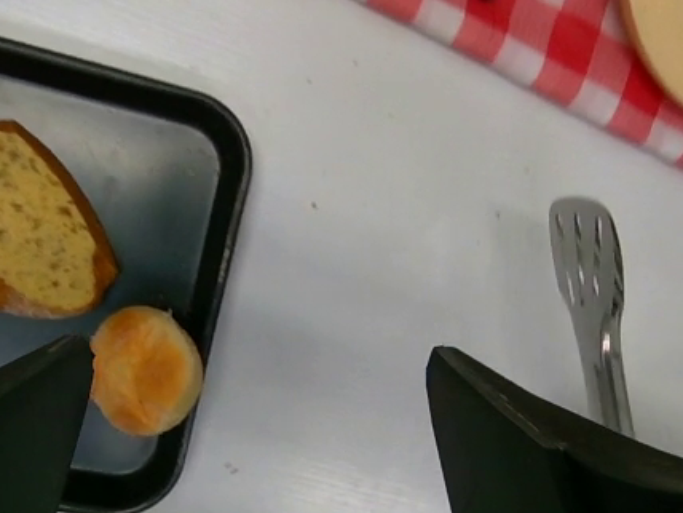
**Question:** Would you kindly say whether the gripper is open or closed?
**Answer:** The gripper is open.

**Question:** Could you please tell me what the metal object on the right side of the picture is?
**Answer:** A pair of metal tongs

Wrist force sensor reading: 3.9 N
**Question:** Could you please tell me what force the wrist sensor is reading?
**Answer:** 3.9 N

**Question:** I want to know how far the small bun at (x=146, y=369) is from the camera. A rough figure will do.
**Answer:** Around 0.30 m

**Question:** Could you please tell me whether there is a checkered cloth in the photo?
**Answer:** Yes, there is a checkered cloth in the photo.

